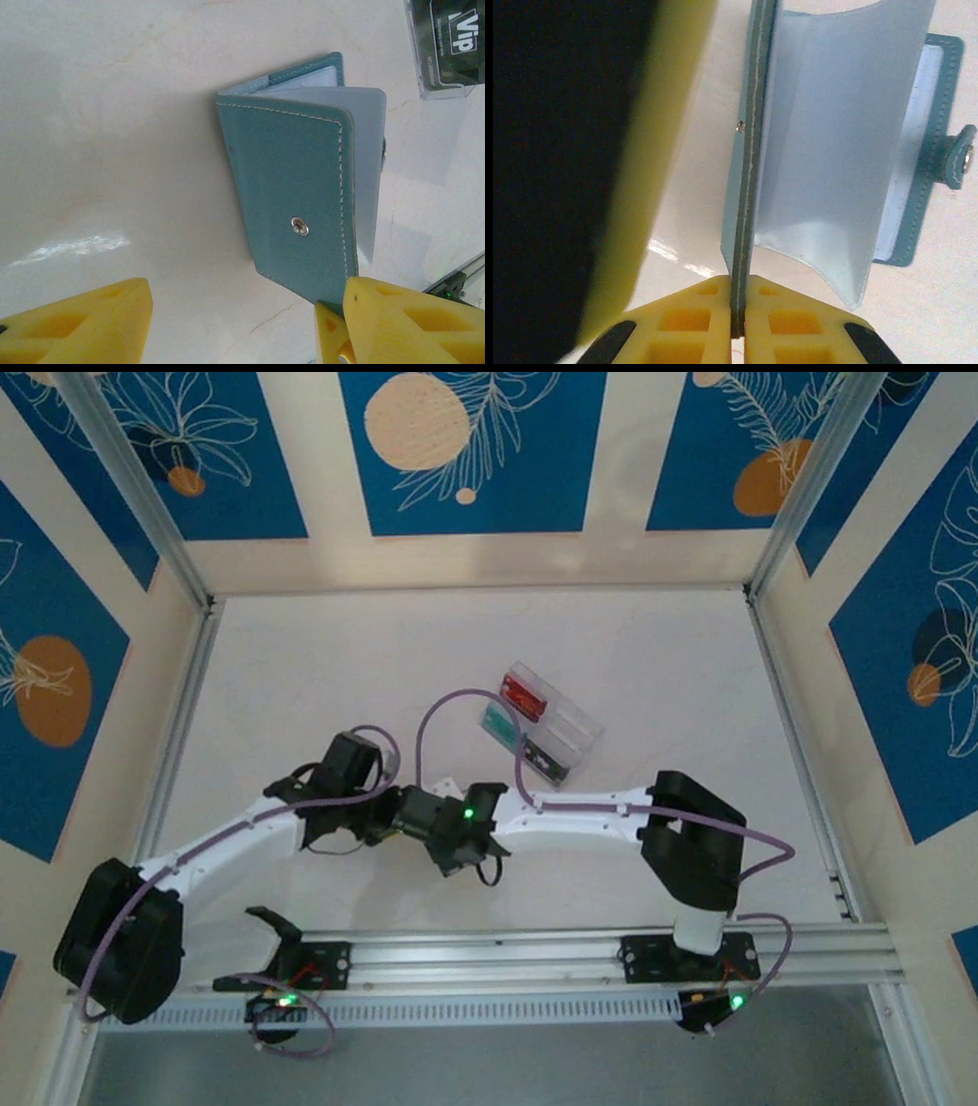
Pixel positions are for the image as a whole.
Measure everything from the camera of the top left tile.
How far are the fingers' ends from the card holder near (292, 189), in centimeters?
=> Distance is 4.6 cm.
